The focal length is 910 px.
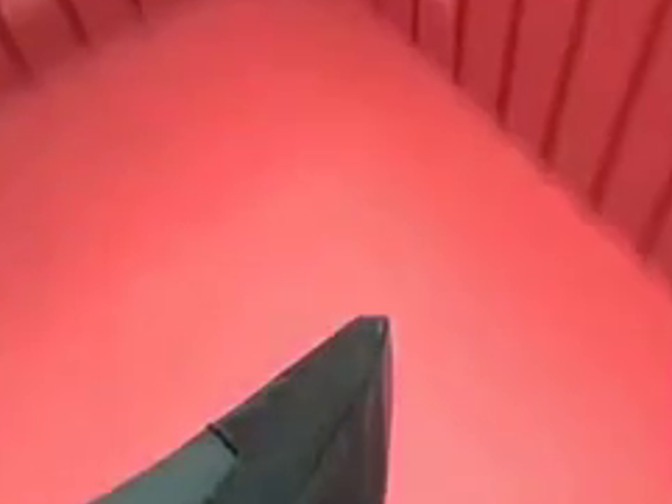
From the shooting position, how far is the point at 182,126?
429 mm

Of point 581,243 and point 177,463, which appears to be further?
point 581,243

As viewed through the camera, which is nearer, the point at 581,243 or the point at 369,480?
the point at 369,480

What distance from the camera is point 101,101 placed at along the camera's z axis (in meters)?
0.440

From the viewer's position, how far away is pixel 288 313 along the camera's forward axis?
0.376 meters

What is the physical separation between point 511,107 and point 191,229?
0.496 ft

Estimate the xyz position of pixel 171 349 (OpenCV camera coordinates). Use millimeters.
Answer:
(-64, 38, 372)

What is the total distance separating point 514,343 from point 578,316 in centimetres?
3.0

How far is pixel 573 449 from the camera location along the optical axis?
13.43 inches

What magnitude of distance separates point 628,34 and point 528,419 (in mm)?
150

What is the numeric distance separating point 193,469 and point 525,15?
314 mm

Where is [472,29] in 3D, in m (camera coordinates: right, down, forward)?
(0.060, -0.098, 0.389)

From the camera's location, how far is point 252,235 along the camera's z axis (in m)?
0.397

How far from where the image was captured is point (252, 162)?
41.7 centimetres

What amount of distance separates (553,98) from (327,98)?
0.378ft

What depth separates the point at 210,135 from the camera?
16.76 inches

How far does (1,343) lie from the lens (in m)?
0.376

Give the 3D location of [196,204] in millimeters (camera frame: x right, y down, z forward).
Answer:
(-60, -21, 407)

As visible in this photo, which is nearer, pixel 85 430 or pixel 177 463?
pixel 177 463

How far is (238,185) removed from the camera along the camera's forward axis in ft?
1.348

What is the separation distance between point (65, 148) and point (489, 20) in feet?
0.660
